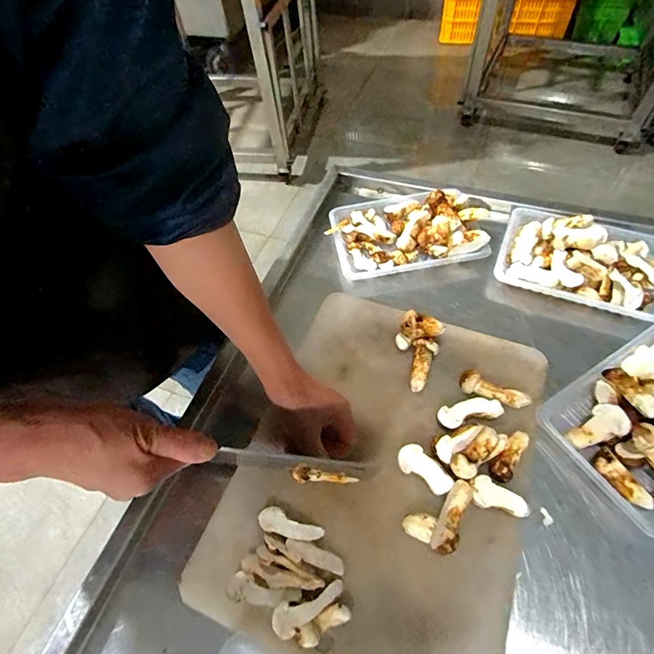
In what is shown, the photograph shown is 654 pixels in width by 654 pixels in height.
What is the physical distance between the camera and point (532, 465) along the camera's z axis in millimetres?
408

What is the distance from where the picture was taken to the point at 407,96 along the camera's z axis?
82.48 inches

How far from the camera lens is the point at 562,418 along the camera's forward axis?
43.5cm

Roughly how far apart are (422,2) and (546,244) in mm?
2195

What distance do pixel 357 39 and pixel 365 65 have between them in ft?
0.800

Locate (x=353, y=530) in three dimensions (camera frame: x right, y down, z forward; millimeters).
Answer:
(27, 204, 387)

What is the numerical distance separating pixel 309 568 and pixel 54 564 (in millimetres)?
777

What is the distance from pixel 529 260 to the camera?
1.722 feet

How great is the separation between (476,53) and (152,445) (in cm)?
168.0

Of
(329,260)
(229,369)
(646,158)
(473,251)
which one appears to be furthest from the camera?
(646,158)

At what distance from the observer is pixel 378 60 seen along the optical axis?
216.5 centimetres

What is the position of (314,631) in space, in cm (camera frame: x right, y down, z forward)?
(-1.1, 26.6, 33.8)

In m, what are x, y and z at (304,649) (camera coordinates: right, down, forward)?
(-0.019, 0.280, 0.337)

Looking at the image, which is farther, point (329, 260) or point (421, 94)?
point (421, 94)

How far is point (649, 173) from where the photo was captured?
1368mm

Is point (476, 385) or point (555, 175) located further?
point (555, 175)

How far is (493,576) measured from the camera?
0.363 meters

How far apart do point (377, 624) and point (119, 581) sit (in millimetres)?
248

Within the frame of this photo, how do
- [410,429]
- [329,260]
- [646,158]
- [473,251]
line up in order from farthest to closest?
[646,158], [329,260], [473,251], [410,429]

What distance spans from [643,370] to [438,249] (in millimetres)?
273

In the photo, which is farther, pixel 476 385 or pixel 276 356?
pixel 476 385

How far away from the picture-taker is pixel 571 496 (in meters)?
0.393

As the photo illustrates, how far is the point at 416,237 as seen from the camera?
1.861 ft
